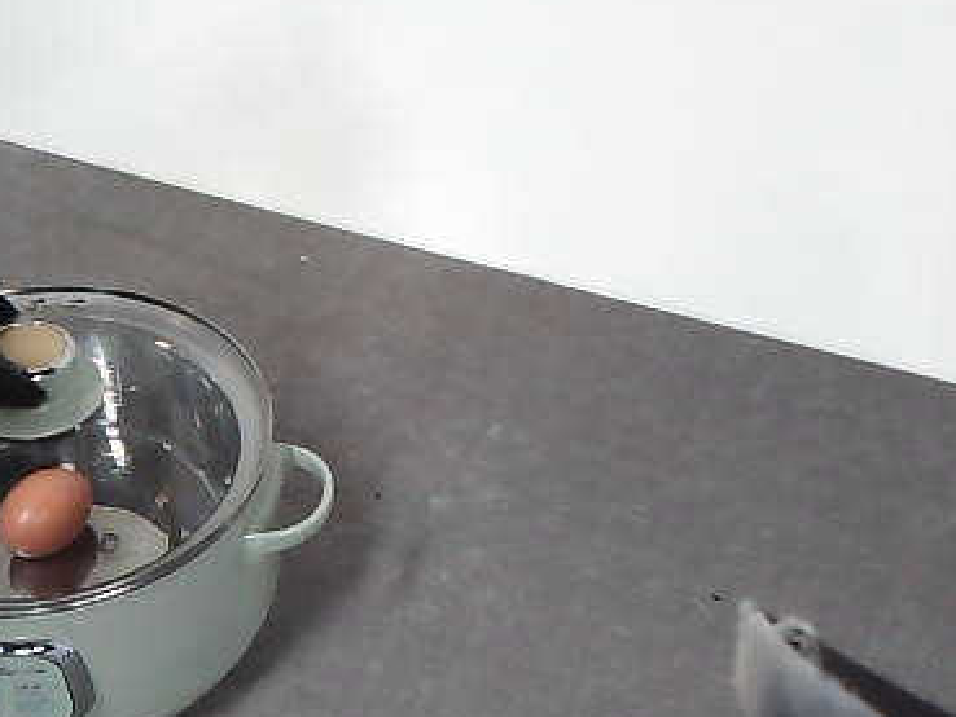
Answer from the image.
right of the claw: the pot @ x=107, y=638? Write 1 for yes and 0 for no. 0
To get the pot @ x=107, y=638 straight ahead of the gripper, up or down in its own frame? down
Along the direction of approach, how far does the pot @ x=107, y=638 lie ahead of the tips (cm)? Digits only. 35.0
